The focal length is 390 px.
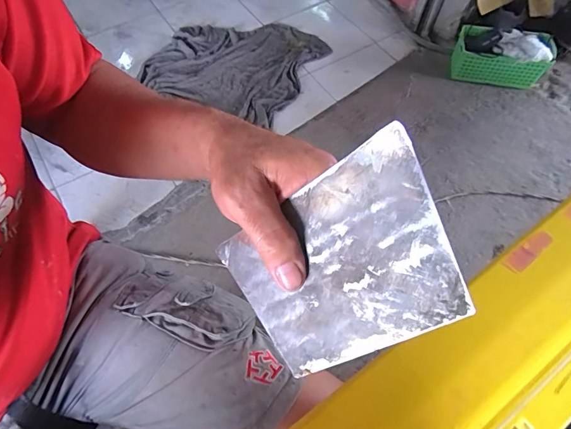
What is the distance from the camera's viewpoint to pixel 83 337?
408 mm

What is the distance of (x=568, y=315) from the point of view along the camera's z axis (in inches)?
11.75

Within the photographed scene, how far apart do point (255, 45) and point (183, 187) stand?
659 millimetres

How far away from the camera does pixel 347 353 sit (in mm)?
221

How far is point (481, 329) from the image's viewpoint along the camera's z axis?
0.291 meters

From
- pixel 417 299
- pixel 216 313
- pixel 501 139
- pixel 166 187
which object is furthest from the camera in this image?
pixel 501 139

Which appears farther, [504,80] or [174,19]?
[174,19]

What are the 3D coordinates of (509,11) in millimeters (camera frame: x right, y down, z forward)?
(797, -724, 1432)

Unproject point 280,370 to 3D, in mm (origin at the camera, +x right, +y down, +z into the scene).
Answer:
(-6, 160, 399)

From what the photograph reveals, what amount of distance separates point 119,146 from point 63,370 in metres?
0.251

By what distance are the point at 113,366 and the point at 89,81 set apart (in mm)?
287

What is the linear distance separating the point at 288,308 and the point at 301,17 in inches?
64.18

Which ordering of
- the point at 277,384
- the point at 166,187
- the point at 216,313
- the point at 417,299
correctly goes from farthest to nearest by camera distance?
the point at 166,187 → the point at 216,313 → the point at 277,384 → the point at 417,299

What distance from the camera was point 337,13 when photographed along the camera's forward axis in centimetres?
162.1

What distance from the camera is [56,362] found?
0.398 m

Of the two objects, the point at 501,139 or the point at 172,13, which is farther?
the point at 172,13

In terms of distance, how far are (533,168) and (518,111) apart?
24.0 cm

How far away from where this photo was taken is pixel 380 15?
5.272 ft

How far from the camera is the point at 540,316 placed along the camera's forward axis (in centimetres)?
29.8

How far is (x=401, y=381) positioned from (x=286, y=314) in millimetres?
105

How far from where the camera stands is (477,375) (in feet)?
0.901

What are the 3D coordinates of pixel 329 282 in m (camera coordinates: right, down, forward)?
(0.025, 0.039, 0.224)
